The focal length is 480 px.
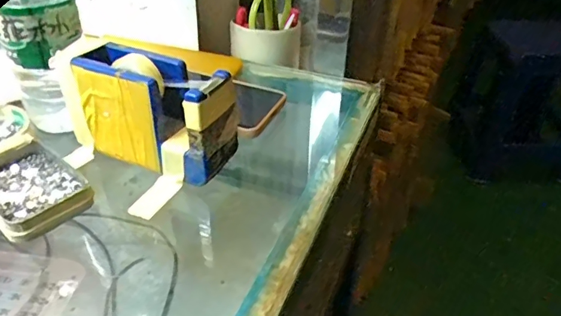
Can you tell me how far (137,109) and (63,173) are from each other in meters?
0.077

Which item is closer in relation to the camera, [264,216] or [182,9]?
[182,9]

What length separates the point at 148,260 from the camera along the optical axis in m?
0.506

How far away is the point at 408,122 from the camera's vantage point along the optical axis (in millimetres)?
975

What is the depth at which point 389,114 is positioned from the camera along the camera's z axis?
0.966 m

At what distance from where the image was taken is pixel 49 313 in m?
0.265

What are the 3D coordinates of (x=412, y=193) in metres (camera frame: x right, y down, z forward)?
(0.280, 0.076, 1.012)

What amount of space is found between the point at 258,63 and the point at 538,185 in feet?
3.251

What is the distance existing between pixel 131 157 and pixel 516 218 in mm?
1214

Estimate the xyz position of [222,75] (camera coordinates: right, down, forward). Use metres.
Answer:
(-0.041, -0.058, 0.334)

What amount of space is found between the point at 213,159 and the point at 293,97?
203 mm

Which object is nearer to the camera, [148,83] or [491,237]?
[148,83]

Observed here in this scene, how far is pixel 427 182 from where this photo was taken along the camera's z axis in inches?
39.17

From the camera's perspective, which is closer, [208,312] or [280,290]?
[280,290]

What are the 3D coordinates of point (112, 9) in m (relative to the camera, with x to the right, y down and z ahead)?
(-0.192, -0.170, 0.544)

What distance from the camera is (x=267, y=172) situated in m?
0.623

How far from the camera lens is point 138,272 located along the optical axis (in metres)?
0.494

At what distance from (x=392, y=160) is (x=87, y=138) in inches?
26.07

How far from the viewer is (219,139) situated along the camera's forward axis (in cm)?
34.7

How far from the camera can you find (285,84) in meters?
0.519

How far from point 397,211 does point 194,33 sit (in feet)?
2.234

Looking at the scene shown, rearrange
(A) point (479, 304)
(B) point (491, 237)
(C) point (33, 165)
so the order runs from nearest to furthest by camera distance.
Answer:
(C) point (33, 165)
(A) point (479, 304)
(B) point (491, 237)

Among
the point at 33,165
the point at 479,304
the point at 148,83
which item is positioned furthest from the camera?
the point at 479,304
